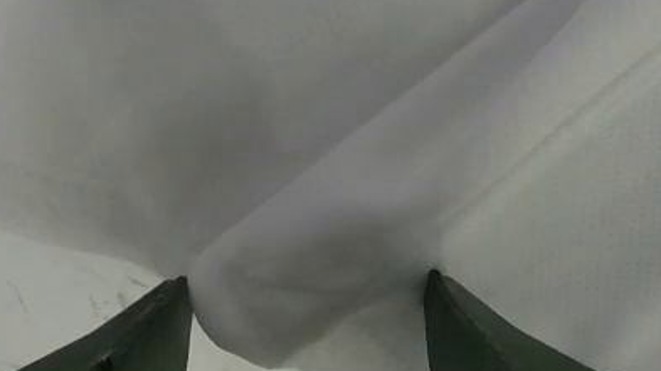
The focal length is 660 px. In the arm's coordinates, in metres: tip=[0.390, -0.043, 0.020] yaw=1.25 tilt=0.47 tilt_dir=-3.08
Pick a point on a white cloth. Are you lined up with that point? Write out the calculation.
White cloth: pixel (320, 54)
Spot straight below the gripper: (308, 281)
Gap right in the picture ≈ 0.003 m
Gap up in the picture ≈ 0.052 m
Picture right, in the arm's axes = (cos(yaw), sin(yaw)) = (cos(1.25), sin(1.25)) = (0.315, 0.949)
Picture up, in the arm's axes = (-sin(yaw), cos(yaw)) = (-0.949, 0.315)
Move = gap right × picture right + gap up × picture up = 0.003 × (0.315, 0.949) + 0.052 × (-0.949, 0.315) = (-0.048, 0.019) m
Goal = tip + move = (0.390, -0.043) + (-0.048, 0.019) = (0.342, -0.024) m
Distance to move = √((-0.048)² + 0.019²) = 0.052 m
Lined up (within 0.02 m)? 0.052 ≥ 0.02, so no
